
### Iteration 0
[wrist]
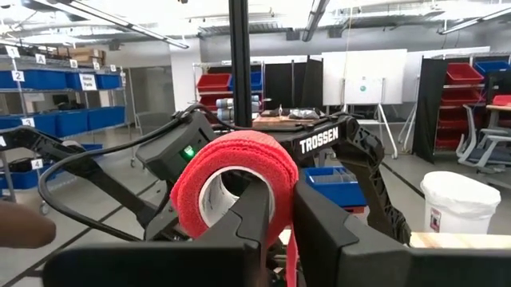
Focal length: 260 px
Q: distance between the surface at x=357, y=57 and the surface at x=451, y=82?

approximately 1.43 m

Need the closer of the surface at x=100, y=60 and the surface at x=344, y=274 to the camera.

the surface at x=344, y=274

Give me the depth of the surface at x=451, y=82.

approximately 3.75 m

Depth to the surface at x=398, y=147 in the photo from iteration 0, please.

approximately 4.57 m

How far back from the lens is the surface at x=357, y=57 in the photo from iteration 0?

approximately 4.40 m


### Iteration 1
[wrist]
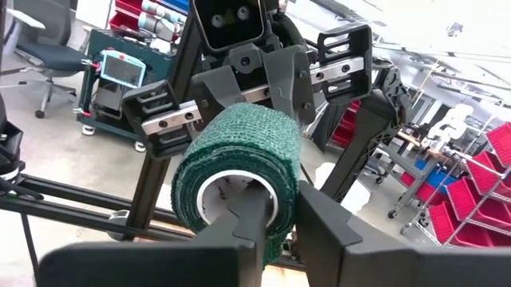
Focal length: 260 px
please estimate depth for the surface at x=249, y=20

approximately 0.19 m

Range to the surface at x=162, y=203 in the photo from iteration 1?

approximately 0.56 m

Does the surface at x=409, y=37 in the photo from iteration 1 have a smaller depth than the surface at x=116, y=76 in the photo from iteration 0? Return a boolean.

false

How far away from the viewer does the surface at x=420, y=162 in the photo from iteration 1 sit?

approximately 3.09 m

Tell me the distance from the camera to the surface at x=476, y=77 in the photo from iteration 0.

approximately 3.64 m

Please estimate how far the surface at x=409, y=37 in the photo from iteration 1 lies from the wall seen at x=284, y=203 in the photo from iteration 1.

approximately 5.35 m

